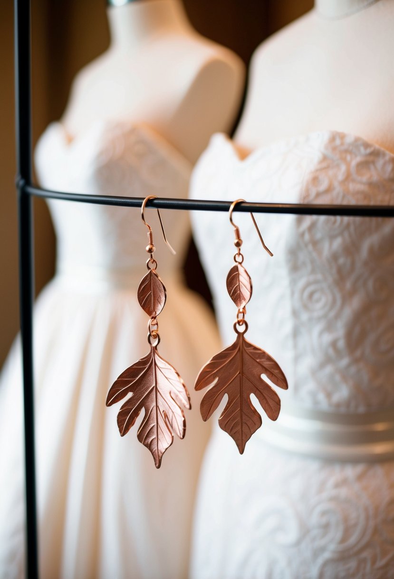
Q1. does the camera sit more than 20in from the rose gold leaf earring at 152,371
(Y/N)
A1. N

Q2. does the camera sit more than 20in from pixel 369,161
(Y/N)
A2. N

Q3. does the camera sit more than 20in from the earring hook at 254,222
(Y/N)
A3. N

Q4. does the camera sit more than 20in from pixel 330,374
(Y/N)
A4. N

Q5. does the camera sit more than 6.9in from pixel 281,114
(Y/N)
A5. Y

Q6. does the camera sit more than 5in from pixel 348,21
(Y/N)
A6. Y

